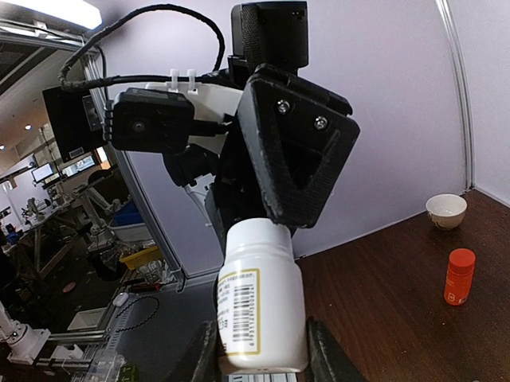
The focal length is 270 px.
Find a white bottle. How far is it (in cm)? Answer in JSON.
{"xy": [260, 300], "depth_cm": 8.2}
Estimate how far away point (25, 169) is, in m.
2.810
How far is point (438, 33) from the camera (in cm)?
59.6
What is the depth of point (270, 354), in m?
0.071
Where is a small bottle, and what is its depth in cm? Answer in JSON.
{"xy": [460, 266], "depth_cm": 36.4}
